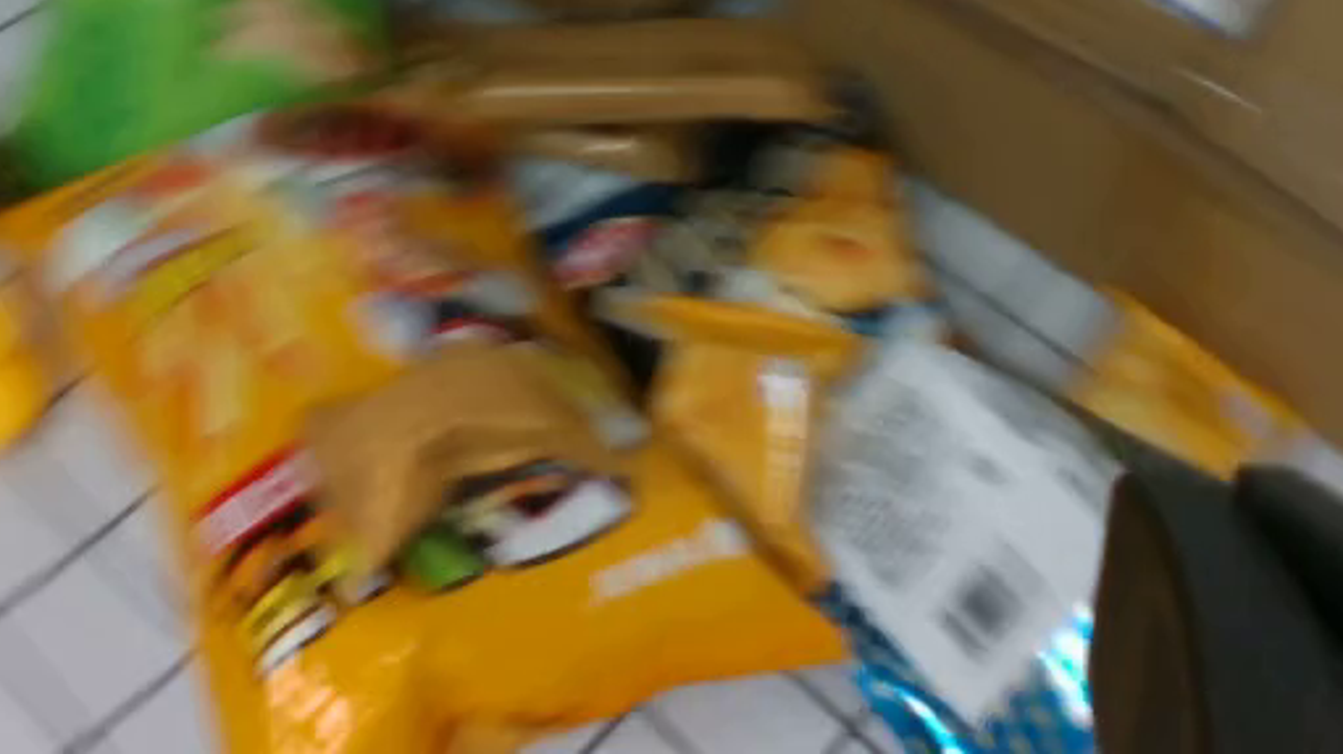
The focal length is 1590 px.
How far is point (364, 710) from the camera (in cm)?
38.9
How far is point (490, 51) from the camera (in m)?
0.558
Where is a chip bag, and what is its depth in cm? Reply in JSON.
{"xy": [264, 274], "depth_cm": 45.6}
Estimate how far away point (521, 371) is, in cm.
43.4
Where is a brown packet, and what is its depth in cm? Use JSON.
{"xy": [474, 411], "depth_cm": 41.3}
